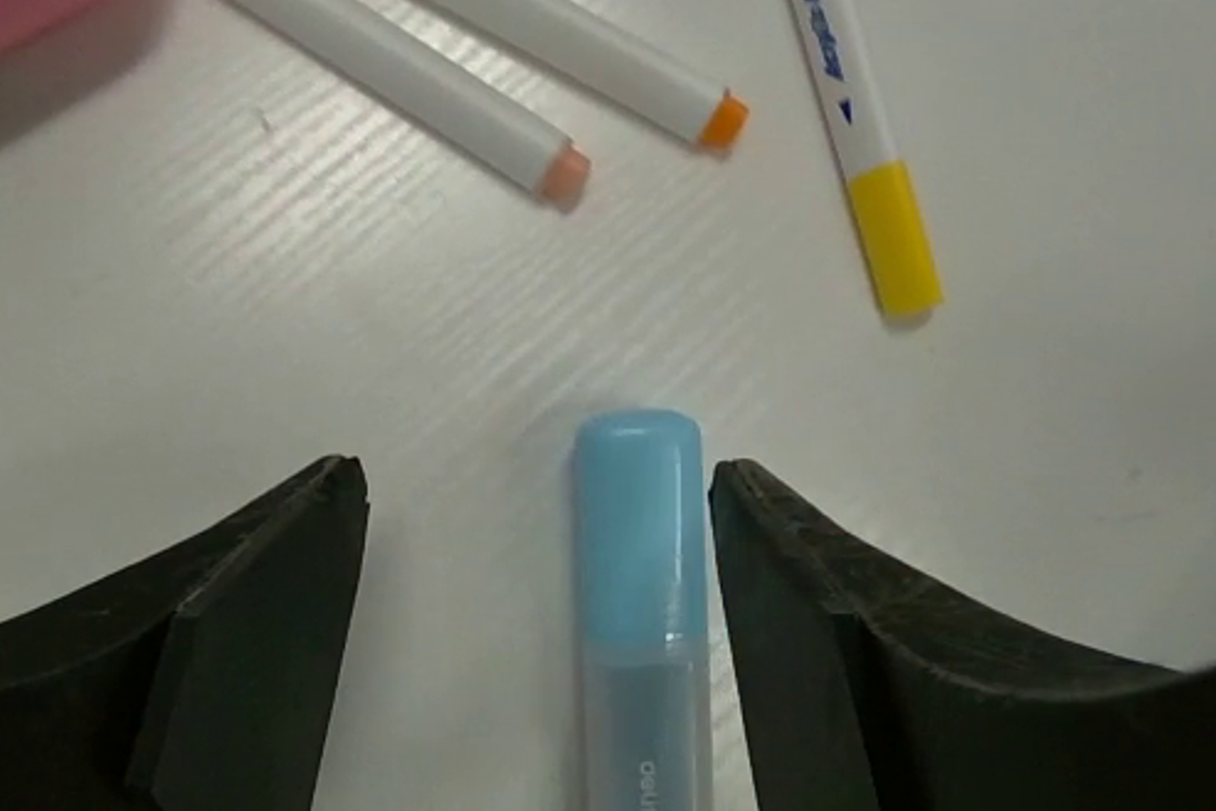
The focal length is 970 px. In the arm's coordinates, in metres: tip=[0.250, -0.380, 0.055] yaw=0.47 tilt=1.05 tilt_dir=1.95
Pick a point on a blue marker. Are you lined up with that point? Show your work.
Blue marker: pixel (637, 703)
Spot straight below the gripper: (511, 484)
Error right in the image: about 0.022 m
Error up in the image: about -0.040 m
Image right, in the arm's axes = (cos(yaw), sin(yaw)) = (cos(0.47), sin(0.47)) = (0.892, 0.453)
Image up, in the arm's axes = (-sin(yaw), cos(yaw)) = (-0.453, 0.892)
Move = error right * image right + error up * image up = 0.022 * (0.892, 0.453) + (-0.040) * (-0.453, 0.892) = (0.038, -0.026) m
Target = tip + move = (0.250, -0.380) + (0.038, -0.026) = (0.288, -0.406) m
Length of the move = sqrt(0.038^2 + (-0.026)^2) = 0.046 m
Lined up (within 0.02 m)? 0.046 >= 0.02, so no
